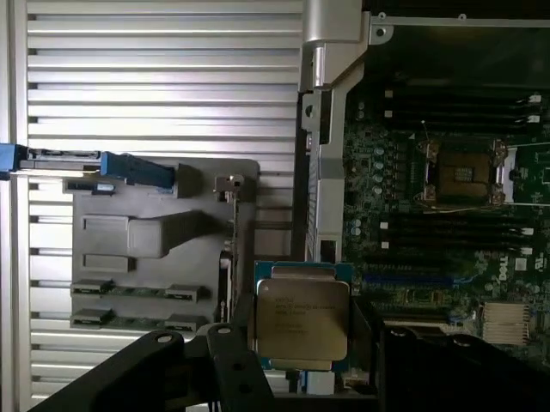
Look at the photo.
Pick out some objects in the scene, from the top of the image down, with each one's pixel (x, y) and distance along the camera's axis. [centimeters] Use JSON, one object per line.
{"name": "silver metal bracket", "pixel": [337, 35], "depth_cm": 21.4}
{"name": "black RAM slot", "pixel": [476, 96], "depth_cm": 35.7}
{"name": "black RAM slot", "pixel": [430, 106], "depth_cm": 35.8}
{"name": "black RAM slot", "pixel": [406, 116], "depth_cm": 35.7}
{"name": "black RAM slot", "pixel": [412, 124], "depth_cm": 35.9}
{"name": "blue plastic latch", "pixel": [133, 170], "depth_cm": 26.5}
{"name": "CPU socket", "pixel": [458, 173], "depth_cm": 36.1}
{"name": "silver metal bracket", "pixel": [326, 173], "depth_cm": 22.2}
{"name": "silver metal bracket", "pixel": [228, 189], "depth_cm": 33.9}
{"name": "black RAM slot", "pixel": [398, 219], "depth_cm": 36.5}
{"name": "green computer motherboard", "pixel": [447, 223], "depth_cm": 36.3}
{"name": "black RAM slot", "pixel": [431, 227], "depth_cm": 36.4}
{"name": "black RAM slot", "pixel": [494, 233], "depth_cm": 36.1}
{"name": "black RAM slot", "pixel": [421, 239], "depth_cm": 36.4}
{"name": "black RAM slot", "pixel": [433, 244], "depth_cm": 36.5}

